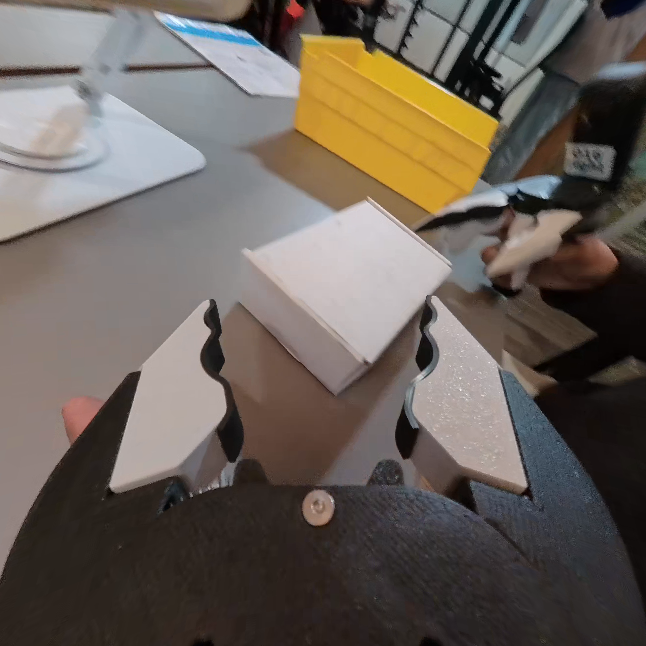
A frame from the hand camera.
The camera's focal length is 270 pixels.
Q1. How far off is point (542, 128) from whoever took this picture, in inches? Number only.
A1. 74.0

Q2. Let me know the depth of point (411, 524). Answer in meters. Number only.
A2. 0.048

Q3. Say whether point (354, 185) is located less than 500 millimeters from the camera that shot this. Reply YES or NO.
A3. YES

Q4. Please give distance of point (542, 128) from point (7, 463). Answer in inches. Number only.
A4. 110.2

